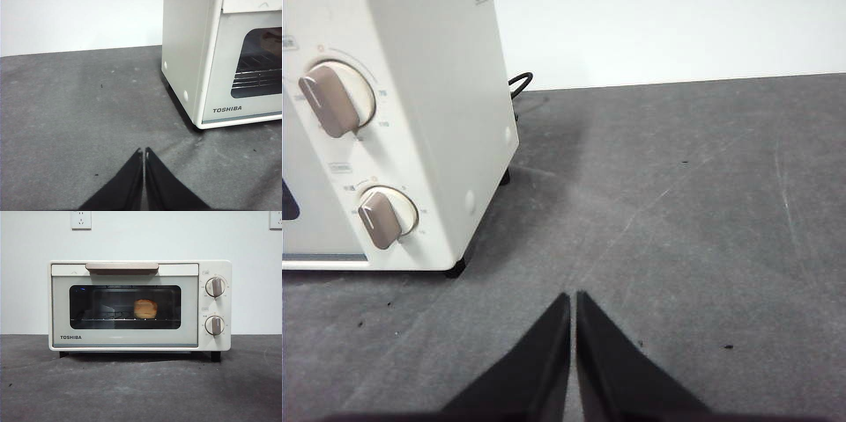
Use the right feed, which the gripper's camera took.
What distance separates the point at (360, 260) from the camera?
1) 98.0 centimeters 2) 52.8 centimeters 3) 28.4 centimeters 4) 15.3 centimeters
3) 28.4 centimeters
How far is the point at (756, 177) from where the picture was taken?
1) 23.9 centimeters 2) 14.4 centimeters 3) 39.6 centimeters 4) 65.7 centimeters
3) 39.6 centimeters
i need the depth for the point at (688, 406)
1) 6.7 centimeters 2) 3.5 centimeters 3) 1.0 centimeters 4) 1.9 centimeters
1) 6.7 centimeters
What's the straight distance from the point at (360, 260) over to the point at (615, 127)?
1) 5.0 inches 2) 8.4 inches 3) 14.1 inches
3) 14.1 inches
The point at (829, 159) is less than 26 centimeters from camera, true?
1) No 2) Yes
1) No
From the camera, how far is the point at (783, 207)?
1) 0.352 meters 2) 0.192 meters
1) 0.352 meters
